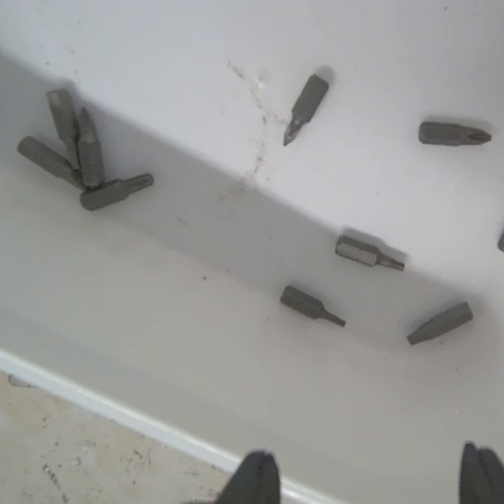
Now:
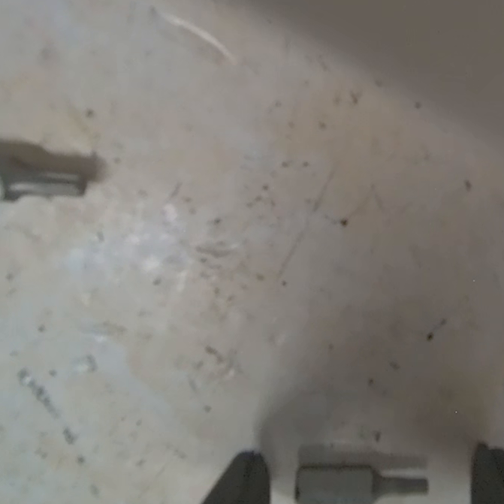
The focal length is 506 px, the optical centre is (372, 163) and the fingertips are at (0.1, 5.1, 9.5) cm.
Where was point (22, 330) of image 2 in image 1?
[47, 445]
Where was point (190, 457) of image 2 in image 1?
out of view
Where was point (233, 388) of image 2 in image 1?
[148, 472]
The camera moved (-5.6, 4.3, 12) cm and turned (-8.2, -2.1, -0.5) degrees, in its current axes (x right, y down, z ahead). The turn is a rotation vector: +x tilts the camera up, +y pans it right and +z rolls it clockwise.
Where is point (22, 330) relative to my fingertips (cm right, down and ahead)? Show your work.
Same point in image 1: (47, 445)
Lens distortion: small, but non-square pixels can throw off triangulation
Depth ≈ 9.1 cm
Right of the camera ≈ -6.3 cm
Down from the camera ≈ 2.8 cm
Offset = (right, down, depth) - fingertips = (-6.3, 2.8, 9.1) - (0.1, 5.1, 9.5) = (-6.4, -2.3, -0.4) cm
Is that point where the fingertips would close? no
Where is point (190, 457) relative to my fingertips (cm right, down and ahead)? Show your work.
Same point in image 1: out of view, so can't triangulate
Depth ≈ 9.7 cm
Right of the camera ≈ -3.5 cm
Down from the camera ≈ 5.2 cm
Offset = (right, down, depth) - fingertips = (-3.5, 5.2, 9.7) - (0.1, 5.1, 9.5) = (-3.6, 0.1, 0.2) cm
Is that point where the fingertips would close? maybe
